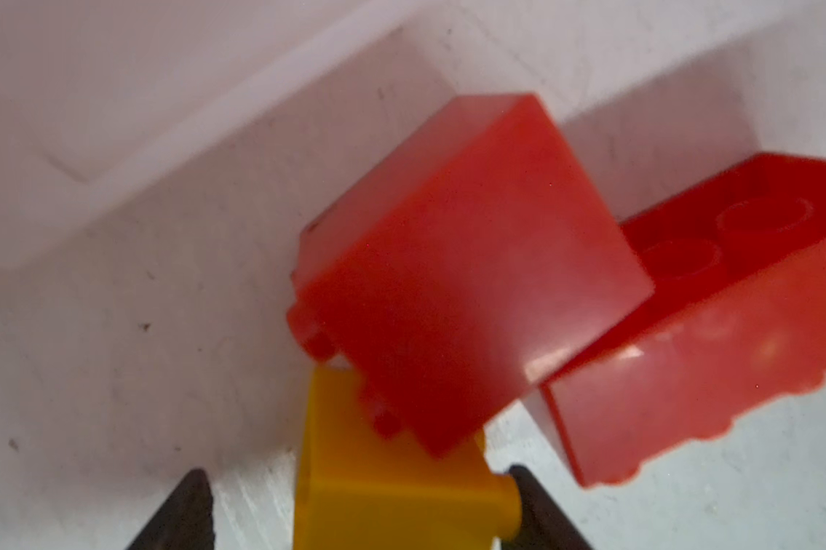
Because of the long red brick at (782, 316), which side of the frame is the risky lane, right or left? right
A box must be placed so both the small red brick at (470, 264) and the long red brick at (782, 316) are to its right in the image. Which one should it sit just beside, the long red brick at (782, 316) or the small red brick at (470, 264)? the small red brick
